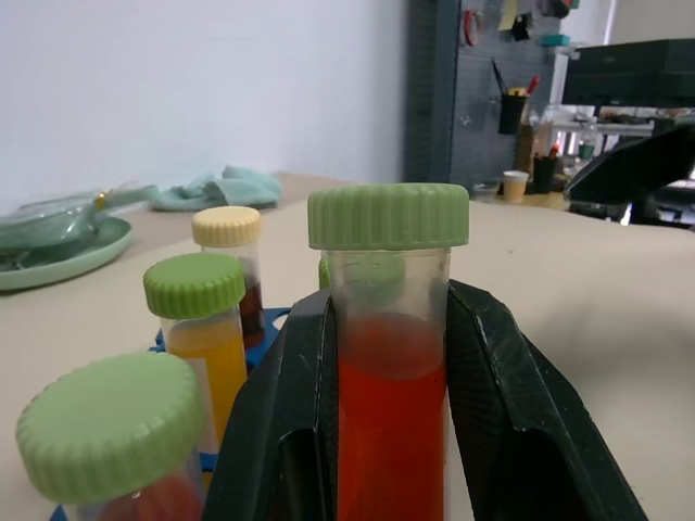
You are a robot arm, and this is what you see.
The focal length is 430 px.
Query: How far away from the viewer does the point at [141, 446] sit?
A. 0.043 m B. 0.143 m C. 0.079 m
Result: C.
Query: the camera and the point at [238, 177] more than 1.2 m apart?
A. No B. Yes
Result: A.
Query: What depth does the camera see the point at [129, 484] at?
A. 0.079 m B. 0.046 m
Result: A.
